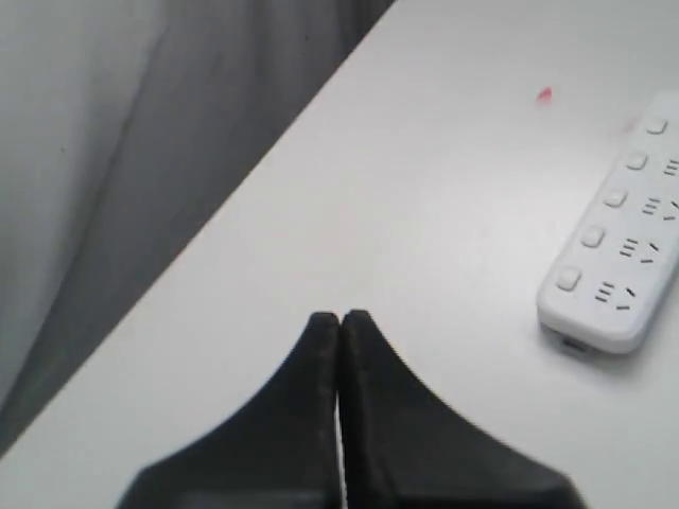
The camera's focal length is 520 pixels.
Distance of the power strip from the lens in cm? Digits only.
39.8
